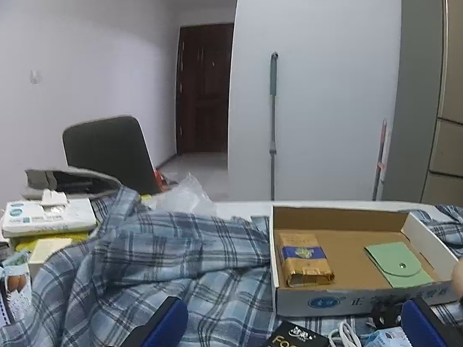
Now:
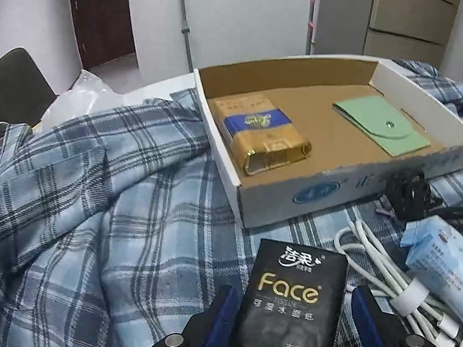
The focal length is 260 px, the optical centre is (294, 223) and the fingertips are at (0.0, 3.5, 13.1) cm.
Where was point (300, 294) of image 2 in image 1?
out of view
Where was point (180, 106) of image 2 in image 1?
[257, 229]
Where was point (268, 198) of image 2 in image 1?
[293, 299]
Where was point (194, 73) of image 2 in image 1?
[270, 205]
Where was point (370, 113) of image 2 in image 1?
[389, 256]
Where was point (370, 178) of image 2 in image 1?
[362, 300]
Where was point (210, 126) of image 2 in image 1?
[271, 250]
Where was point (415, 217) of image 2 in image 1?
[386, 326]
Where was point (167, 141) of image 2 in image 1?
[243, 251]
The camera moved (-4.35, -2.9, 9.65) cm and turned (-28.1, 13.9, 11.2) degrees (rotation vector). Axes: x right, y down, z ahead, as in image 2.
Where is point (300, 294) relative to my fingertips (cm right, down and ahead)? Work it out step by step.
In image 1: out of view, so can't triangulate
Depth ≈ 12.0 cm
Right of the camera = (x − centre x) × depth ÷ focal length = (300 − 294) × 12.0 ÷ 260 = 0.3 cm
Down from the camera = (y − centre y) × depth ÷ focal length = (294 − 223) × 12.0 ÷ 260 = 3.3 cm
From the fingertips = (right, down, depth) − fingertips = (0.3, 3.3, 12.0) − (0.0, 3.5, 13.1) = (0.3, -0.2, -1.1) cm
Between the fingers? yes
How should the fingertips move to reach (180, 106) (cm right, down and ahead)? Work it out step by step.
In image 1: (257, 229)
Lens distortion: too large to triangulate
Depth ≈ 23.2 cm
Right of the camera ≈ -11.9 cm
Down from the camera ≈ -12.3 cm
From the fingertips = (right, down, depth) − fingertips = (-11.9, -12.3, 23.2) − (0.0, 3.5, 13.1) = (-11.9, -15.8, 10.1) cm
Between the fingers? no
